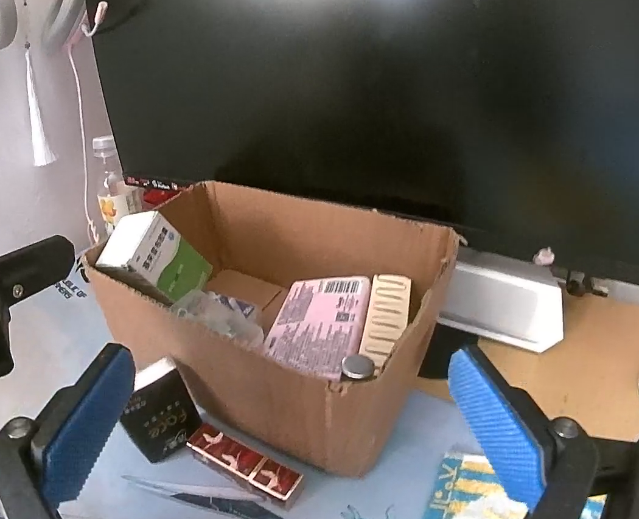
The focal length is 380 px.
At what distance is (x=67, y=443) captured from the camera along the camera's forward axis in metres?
0.06

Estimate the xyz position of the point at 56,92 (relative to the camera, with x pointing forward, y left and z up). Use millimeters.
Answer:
(355, 331, 209)

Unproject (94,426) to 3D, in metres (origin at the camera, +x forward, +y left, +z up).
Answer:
(0.073, 0.054, -0.042)

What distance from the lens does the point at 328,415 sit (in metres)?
0.16

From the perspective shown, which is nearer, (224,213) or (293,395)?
(293,395)

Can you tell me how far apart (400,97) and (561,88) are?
0.11m

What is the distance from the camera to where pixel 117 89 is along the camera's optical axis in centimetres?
32.3

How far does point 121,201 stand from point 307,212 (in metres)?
0.26

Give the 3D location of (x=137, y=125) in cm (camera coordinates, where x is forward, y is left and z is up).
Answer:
(34.2, 18.8, 13.9)

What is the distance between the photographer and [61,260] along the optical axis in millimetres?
125

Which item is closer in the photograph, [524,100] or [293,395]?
[293,395]

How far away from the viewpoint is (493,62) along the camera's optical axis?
0.19 metres

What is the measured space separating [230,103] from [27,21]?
321 millimetres

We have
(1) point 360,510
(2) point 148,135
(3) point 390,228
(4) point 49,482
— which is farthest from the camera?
(2) point 148,135

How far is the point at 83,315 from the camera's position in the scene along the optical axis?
1.085 ft

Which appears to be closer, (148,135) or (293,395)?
(293,395)

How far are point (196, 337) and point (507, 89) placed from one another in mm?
234

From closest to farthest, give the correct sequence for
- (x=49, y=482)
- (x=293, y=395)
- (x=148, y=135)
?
(x=49, y=482)
(x=293, y=395)
(x=148, y=135)

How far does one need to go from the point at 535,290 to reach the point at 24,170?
0.57 m

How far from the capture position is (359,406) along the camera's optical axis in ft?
0.51

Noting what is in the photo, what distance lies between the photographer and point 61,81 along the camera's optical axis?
0.35m

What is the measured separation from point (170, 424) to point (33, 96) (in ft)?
1.34

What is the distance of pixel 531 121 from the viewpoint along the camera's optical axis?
7.96 inches
